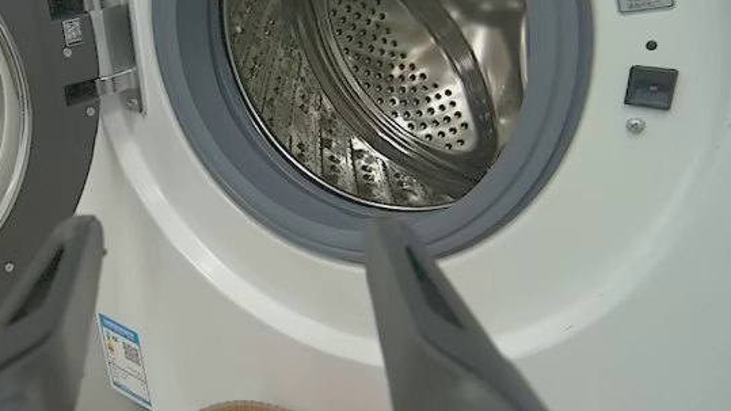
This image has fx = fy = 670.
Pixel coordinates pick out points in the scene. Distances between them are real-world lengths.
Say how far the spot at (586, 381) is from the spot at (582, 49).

209 millimeters.

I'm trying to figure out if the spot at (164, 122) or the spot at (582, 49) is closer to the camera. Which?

The spot at (582, 49).

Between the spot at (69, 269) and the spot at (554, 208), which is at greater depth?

The spot at (554, 208).

